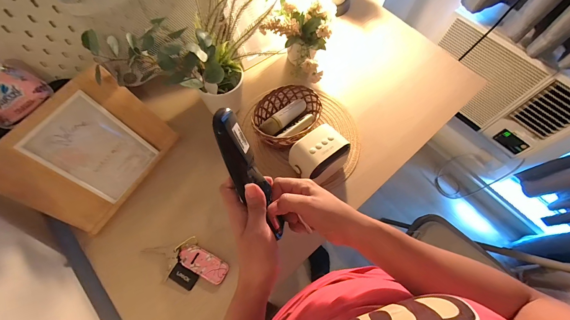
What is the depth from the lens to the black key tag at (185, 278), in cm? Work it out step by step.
Opposite edges: (172, 269), (195, 284)
Real size across the view: about 5.1 cm
Apparent size = sqrt((195 - 172)^2 + (284 - 269)^2) = 27 px
Focal length: about 260 px
Depth = focal length * real size / apparent size = 260 * 5.1 / 27 = 49.1 cm
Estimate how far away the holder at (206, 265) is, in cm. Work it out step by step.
Opposite edges: (181, 249), (225, 277)
Real size across the view: about 9.9 cm
Apparent size = sqrt((225 - 181)^2 + (277 - 249)^2) = 52 px
Depth = focal length * real size / apparent size = 260 * 9.9 / 52 = 49.5 cm
